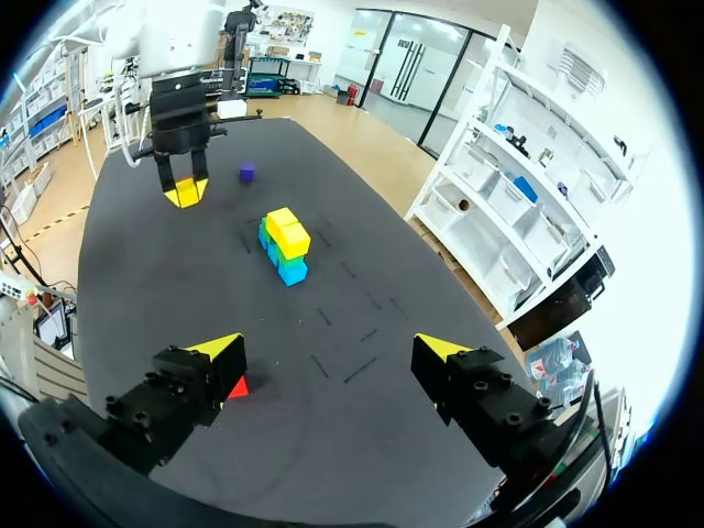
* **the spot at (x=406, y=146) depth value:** 3.005 metres
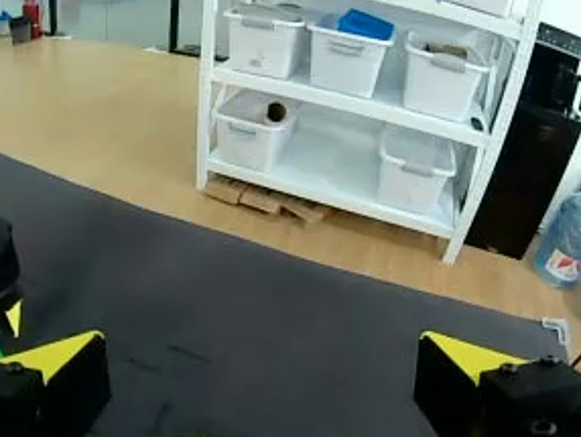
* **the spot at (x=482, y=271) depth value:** 1.697 metres
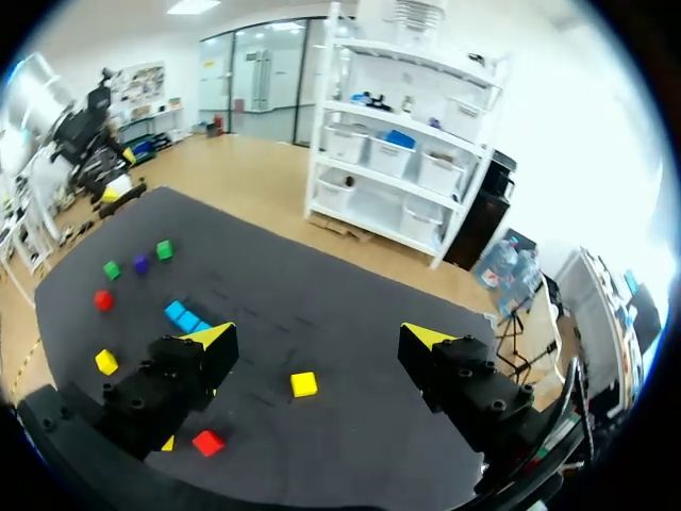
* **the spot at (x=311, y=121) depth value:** 3.182 metres
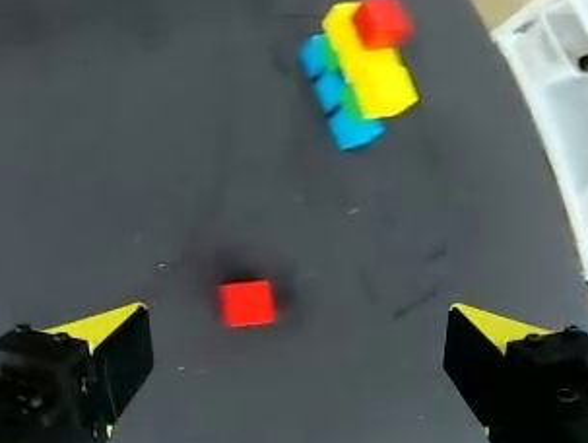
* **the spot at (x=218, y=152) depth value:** 0.324 metres
